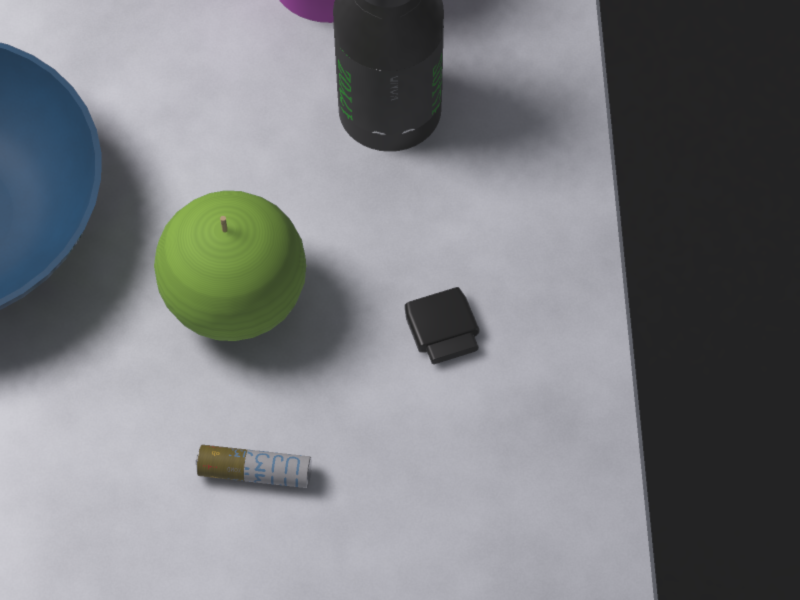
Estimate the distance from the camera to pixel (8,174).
983mm
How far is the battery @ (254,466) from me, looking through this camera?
898mm
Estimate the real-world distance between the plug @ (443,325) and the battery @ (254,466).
113mm
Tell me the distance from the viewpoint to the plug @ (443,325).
937mm
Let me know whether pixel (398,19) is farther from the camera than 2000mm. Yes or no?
no
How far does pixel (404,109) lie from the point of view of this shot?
963mm
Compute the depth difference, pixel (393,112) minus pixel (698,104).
-1010mm
